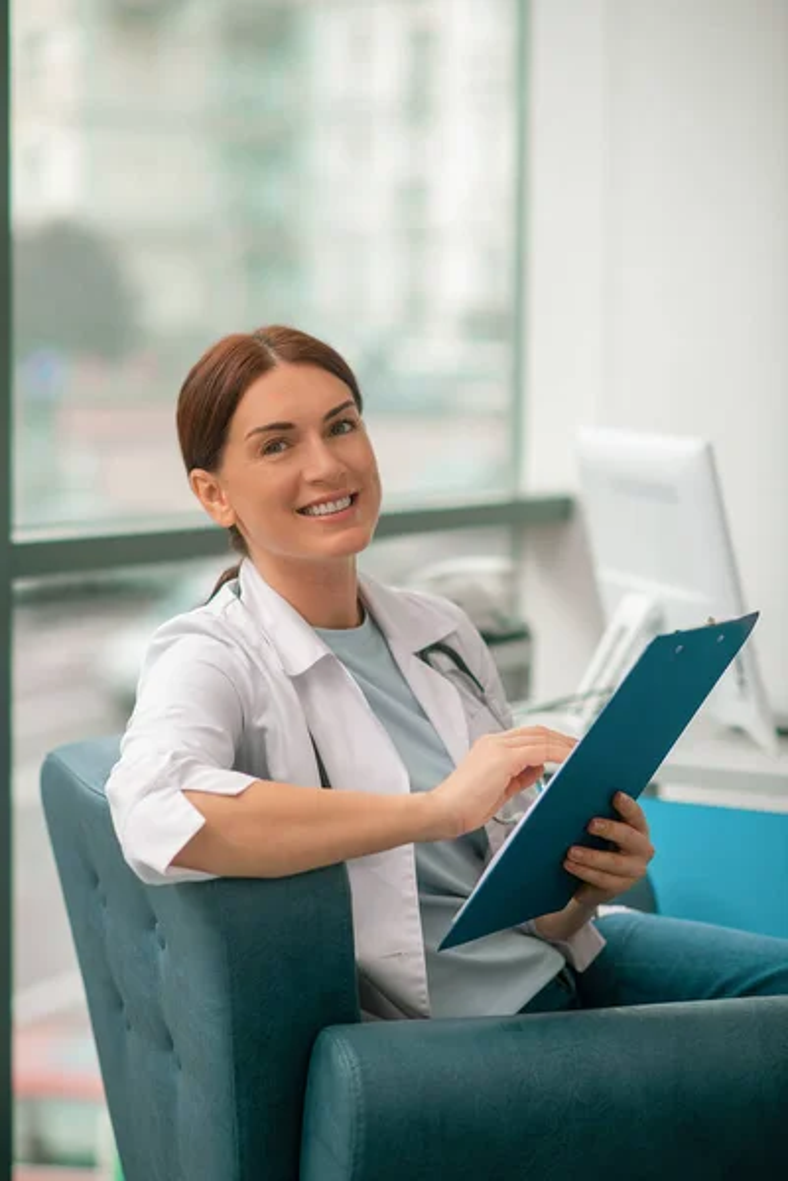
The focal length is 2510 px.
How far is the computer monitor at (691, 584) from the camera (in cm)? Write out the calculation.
Edges: (687, 436), (756, 745)
True size ≈ 35.2 cm
Size in pixels = √((756 - 687)² + (745 - 436)²) = 317 px
Depth = focal length · true size / size in pixels = 2510 · 35.2 / 317 = 278.7 cm
